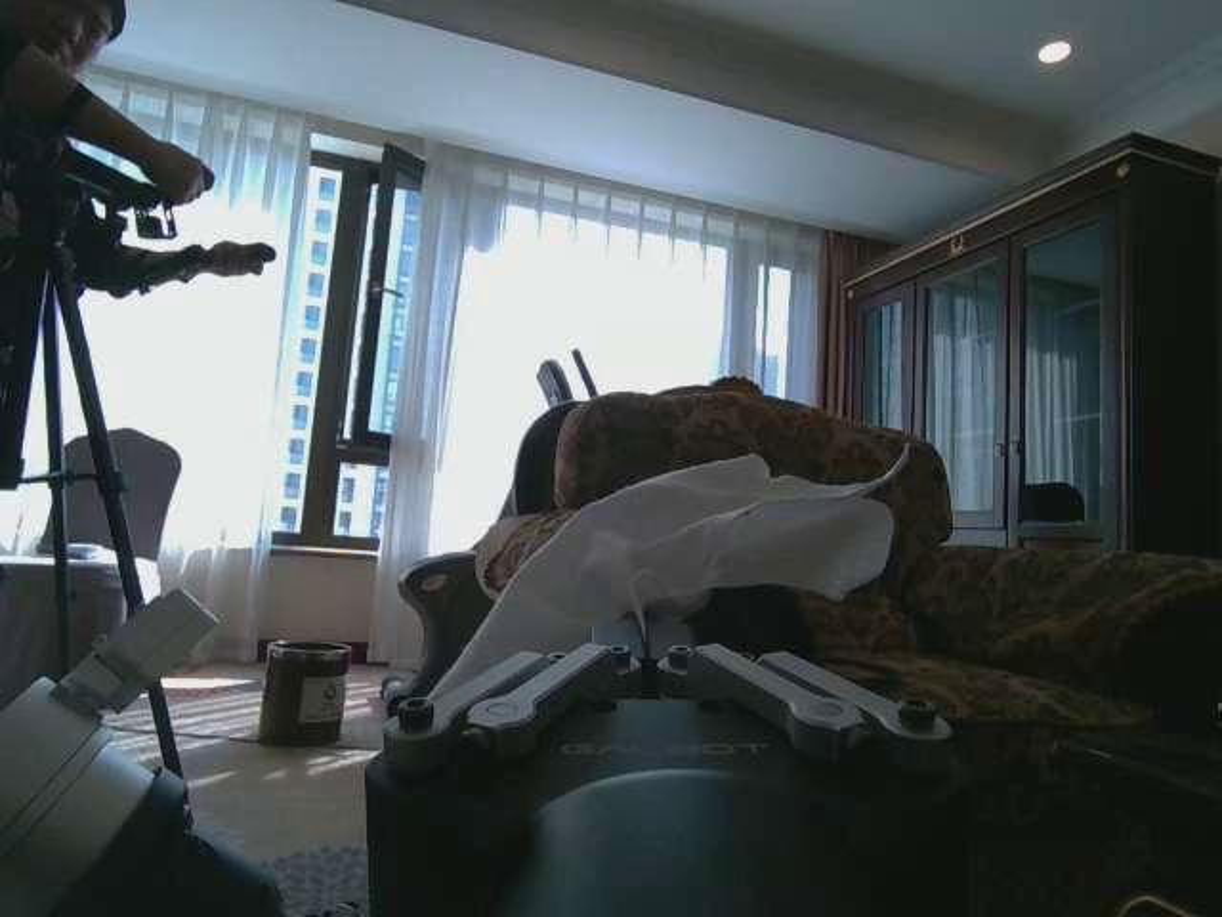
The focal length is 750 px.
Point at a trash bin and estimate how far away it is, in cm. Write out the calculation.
Location: (308, 673)
Opposite edges: (265, 689), (344, 699)
Apparent size = √((344 - 265)² + (699 - 689)²) = 80 px
Physical size ≈ 20.9 cm
Distance = focal length × physical size / apparent size = 750 × 20.9 / 80 = 195.9 cm
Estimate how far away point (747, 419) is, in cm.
165.0
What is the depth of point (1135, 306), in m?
2.352
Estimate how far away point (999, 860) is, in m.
1.021
